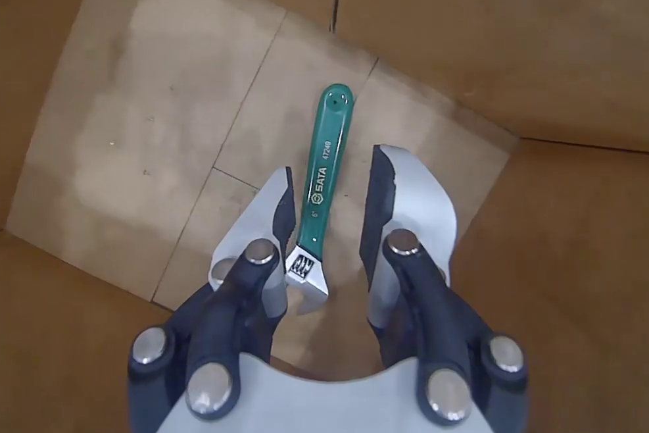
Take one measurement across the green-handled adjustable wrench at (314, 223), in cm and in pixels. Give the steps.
True size ~ 15.6 cm
Edge pixels: (302, 313), (333, 85)
Size in the image = sqrt((333 - 302)**2 + (313 - 85)**2) = 230 px
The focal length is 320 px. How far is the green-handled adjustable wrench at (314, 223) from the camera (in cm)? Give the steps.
Distance from the camera = focal length * true size / size in the image = 320 * 15.6 / 230 = 21.7 cm
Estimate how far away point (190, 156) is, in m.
0.21
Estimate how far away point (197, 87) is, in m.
0.20
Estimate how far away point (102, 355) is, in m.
0.17
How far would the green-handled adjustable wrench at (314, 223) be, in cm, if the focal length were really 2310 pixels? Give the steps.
Distance from the camera = focal length * true size / size in the image = 2310 * 15.6 / 230 = 156.7 cm
